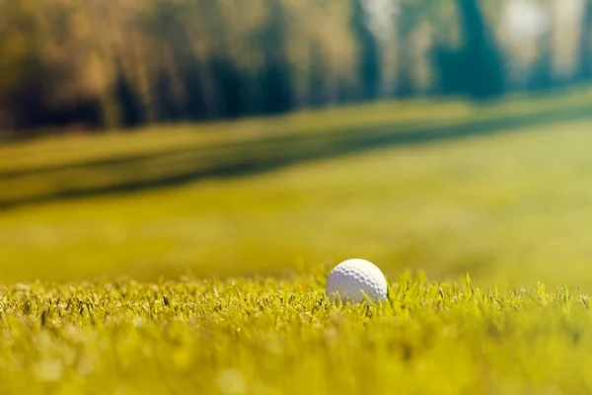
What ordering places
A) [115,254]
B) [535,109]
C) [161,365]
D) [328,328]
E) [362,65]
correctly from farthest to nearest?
[362,65] → [535,109] → [115,254] → [328,328] → [161,365]

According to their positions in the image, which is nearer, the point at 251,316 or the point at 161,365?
the point at 161,365

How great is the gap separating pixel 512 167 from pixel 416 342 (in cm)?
1310

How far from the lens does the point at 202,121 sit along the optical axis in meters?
24.8

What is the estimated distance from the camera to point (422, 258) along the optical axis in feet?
33.8

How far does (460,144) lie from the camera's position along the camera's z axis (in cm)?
1747

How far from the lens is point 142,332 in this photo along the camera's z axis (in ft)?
10.5

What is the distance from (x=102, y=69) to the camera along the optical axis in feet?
81.7

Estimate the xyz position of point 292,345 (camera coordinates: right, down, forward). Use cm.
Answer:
(-1, 60, 282)

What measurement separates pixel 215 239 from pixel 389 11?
1193 cm

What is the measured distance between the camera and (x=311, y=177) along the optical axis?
16922 mm

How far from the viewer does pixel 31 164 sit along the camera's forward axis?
22172 mm

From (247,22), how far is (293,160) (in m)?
7.25

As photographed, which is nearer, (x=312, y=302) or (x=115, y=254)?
(x=312, y=302)

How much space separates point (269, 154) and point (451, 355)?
16.9 meters

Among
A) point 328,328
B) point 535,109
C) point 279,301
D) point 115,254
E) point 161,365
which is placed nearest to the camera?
point 161,365

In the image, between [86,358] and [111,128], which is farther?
[111,128]

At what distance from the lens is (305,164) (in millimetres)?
18438

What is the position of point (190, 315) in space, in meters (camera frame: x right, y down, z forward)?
(-0.55, 0.62, 3.68)

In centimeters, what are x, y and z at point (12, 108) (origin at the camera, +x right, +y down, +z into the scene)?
(-992, -312, 2441)

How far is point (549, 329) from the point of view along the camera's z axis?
305 cm

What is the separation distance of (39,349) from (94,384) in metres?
0.56

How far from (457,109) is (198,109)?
30.6 ft
